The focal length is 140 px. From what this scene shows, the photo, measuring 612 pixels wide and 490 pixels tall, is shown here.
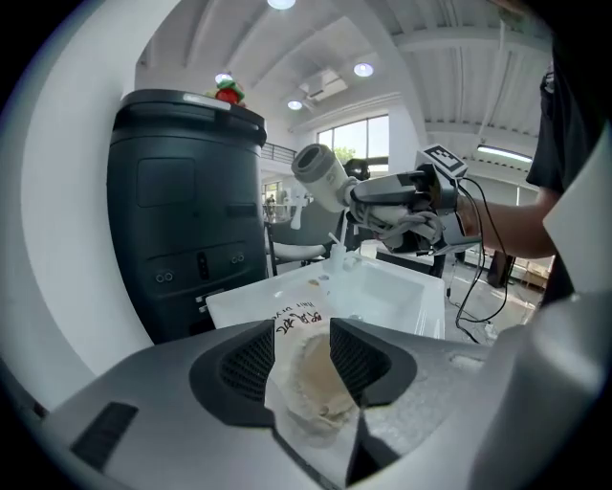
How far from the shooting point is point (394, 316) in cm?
49.4

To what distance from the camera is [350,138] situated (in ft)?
16.295

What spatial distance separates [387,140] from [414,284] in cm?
565.0

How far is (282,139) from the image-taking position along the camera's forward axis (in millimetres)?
5971

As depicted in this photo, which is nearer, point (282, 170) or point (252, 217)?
point (252, 217)

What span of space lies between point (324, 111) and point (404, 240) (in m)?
7.267

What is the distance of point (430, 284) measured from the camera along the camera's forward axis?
45.1 centimetres

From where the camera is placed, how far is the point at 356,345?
0.066 metres

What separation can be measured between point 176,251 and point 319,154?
1.385ft

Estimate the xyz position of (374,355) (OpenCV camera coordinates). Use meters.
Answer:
(0.033, 0.051, 0.054)

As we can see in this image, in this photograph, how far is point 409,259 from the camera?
852 mm

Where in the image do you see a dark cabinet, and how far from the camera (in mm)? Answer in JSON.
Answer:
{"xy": [182, 192], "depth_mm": 303}

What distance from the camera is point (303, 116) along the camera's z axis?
18.137ft

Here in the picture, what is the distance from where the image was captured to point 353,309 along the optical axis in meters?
0.565

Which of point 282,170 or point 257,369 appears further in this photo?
point 282,170

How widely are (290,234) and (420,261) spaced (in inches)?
33.62

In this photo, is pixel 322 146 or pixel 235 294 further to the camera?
pixel 235 294

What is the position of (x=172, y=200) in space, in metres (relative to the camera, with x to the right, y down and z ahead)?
(-0.341, -0.118, 0.290)
